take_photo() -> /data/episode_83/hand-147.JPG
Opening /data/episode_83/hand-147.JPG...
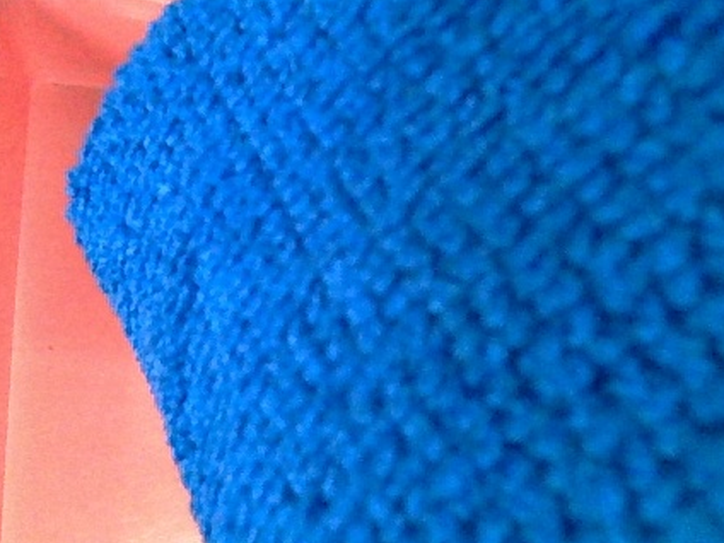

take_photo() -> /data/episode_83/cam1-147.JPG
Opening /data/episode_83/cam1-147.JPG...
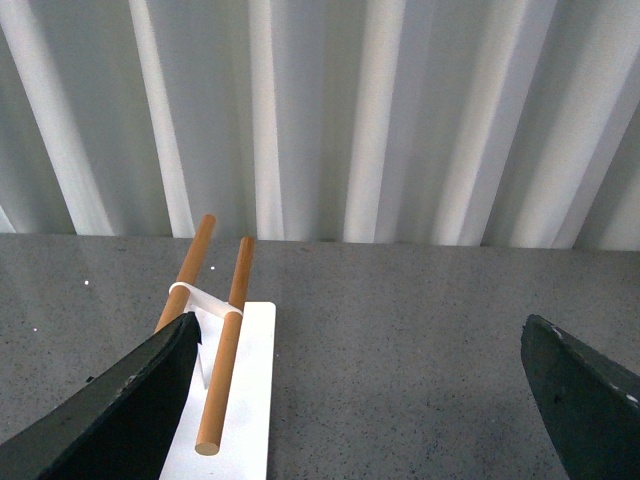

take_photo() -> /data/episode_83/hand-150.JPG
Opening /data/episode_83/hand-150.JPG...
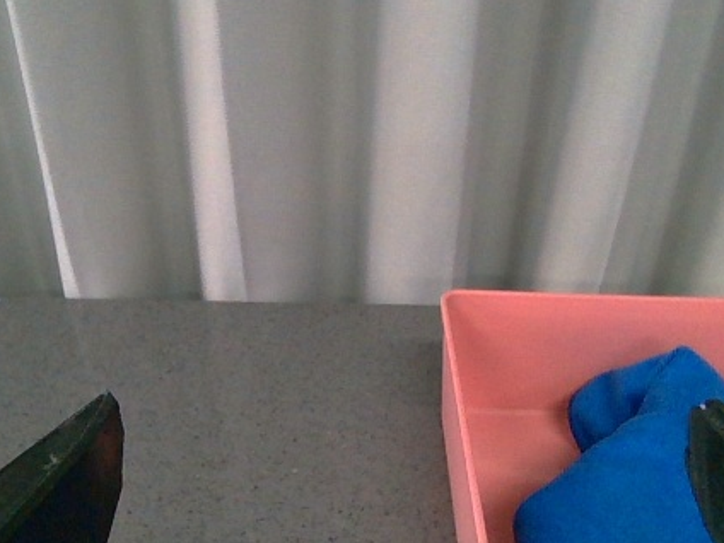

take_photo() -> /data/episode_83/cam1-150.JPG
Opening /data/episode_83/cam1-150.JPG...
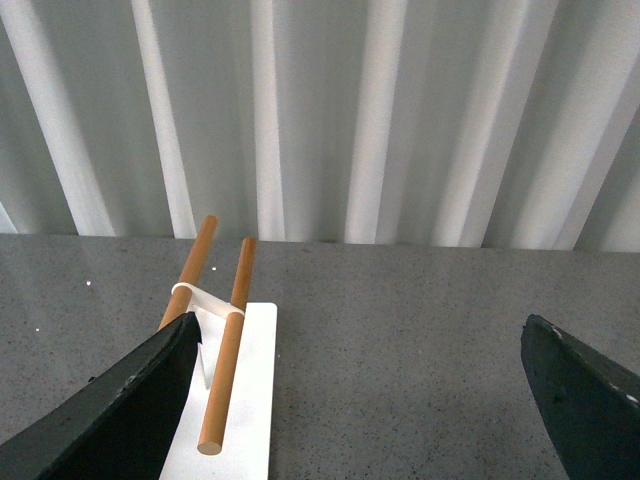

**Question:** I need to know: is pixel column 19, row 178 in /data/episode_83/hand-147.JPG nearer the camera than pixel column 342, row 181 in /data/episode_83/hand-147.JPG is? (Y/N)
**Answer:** N

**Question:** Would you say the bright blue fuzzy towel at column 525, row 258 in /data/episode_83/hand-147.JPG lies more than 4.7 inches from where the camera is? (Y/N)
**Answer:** N

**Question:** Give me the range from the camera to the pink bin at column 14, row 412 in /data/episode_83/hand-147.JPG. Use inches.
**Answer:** around 13 inches

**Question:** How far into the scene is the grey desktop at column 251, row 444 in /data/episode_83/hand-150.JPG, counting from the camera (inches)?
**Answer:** around 20 inches

